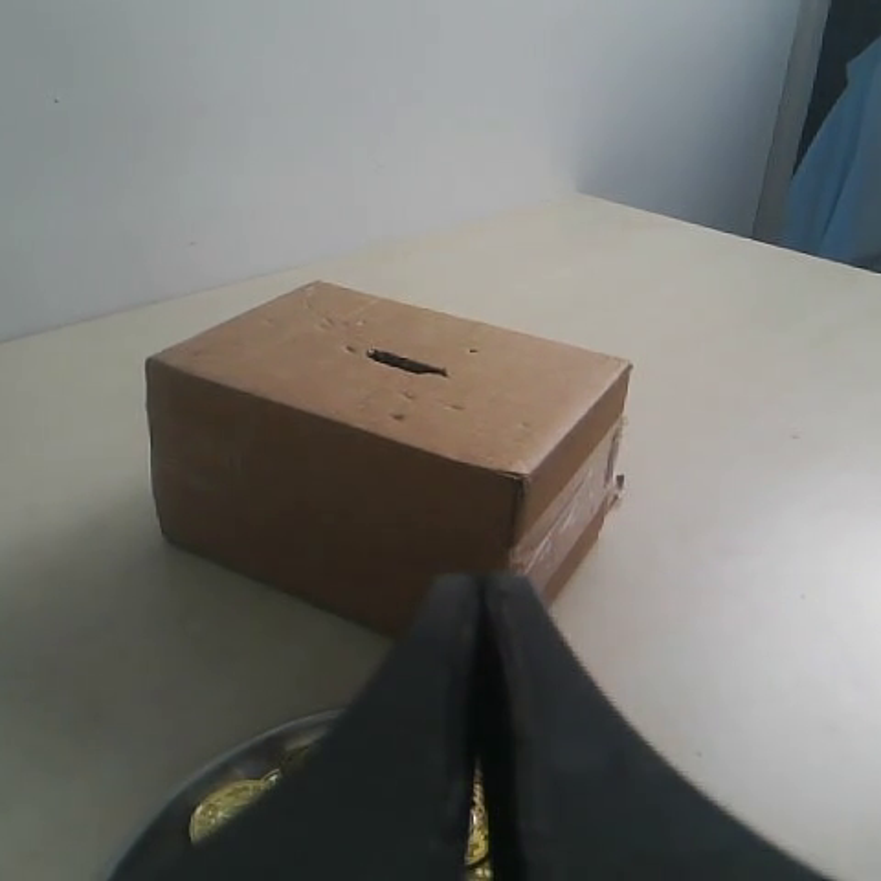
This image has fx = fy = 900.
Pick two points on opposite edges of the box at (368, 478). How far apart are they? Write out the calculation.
Physical size ≈ 16.2 cm
Endpoints: (335, 609), (412, 307)
Apparent size = √((412 − 335)² + (609 − 307)²) = 312 px
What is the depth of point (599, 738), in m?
0.08
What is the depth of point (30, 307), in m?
0.66
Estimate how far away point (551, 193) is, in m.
1.07
